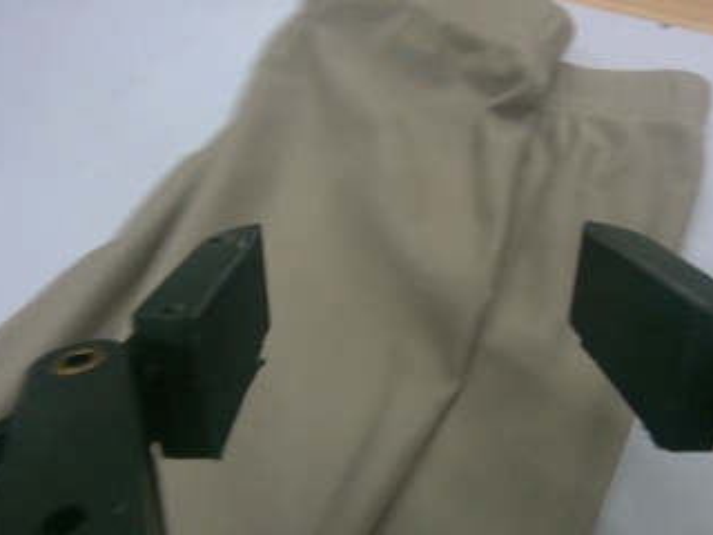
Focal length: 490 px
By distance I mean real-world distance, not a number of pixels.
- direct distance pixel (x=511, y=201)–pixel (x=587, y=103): 0.057m.
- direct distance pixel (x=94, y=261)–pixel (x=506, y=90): 0.160m.
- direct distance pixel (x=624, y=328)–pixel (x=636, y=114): 0.128m.
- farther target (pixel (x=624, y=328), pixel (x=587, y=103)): Pixel (x=587, y=103).
